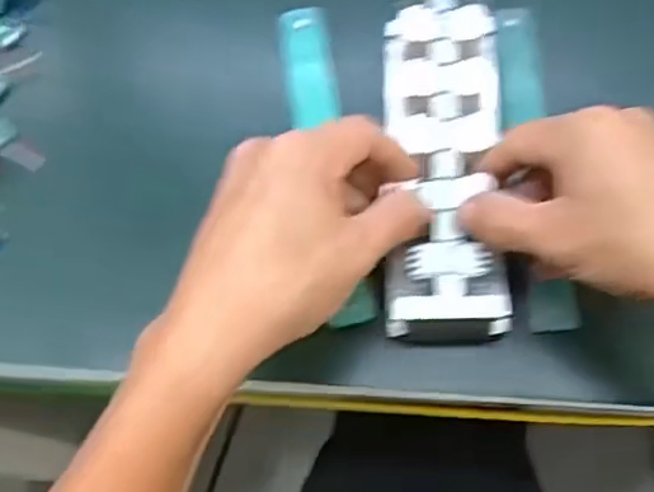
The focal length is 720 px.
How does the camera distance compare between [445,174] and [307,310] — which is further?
[445,174]

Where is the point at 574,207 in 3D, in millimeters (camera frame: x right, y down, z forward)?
(103, -16, 293)

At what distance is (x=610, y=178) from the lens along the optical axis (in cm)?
27.6

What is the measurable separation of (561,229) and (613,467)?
2.918 ft

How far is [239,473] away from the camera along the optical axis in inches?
41.82

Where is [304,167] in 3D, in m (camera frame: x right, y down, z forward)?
(-0.009, -0.031, 0.297)

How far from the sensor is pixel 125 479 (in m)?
0.266

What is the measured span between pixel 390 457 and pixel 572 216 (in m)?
0.312

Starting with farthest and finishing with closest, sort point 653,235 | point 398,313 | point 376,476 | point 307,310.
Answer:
1. point 376,476
2. point 398,313
3. point 307,310
4. point 653,235

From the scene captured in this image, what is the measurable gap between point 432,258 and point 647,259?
104 mm

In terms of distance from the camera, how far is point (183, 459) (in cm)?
28.0

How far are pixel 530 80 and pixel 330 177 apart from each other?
0.616 ft

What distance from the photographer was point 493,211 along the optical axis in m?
0.325

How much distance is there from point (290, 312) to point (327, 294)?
19 mm

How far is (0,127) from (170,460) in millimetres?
257

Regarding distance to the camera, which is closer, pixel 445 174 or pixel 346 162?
pixel 346 162

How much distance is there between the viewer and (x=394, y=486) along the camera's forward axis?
0.535m

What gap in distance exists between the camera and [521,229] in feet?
1.028

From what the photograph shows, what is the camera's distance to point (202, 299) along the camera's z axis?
27.8 centimetres

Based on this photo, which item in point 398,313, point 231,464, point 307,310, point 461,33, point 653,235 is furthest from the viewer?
point 231,464

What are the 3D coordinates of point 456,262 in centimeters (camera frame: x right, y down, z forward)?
(6.2, 0.8, 33.9)

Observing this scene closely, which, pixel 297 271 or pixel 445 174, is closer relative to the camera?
pixel 297 271

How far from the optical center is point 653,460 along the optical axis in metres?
1.002
